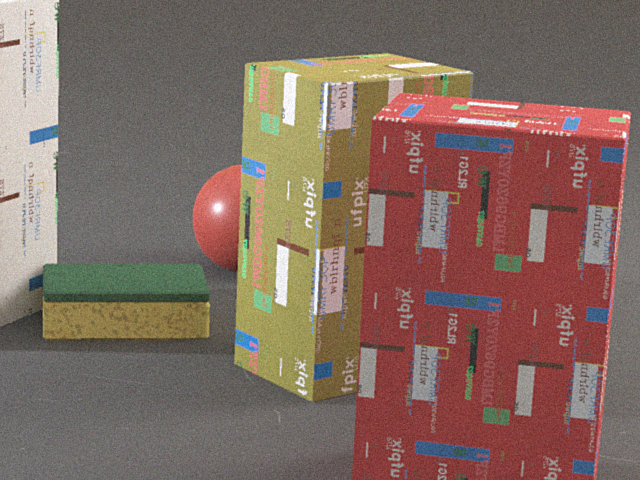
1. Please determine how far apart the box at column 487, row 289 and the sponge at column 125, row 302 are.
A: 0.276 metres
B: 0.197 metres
A
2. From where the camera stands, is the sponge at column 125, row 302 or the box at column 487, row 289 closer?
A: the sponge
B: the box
B
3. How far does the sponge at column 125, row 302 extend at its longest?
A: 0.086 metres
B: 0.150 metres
A
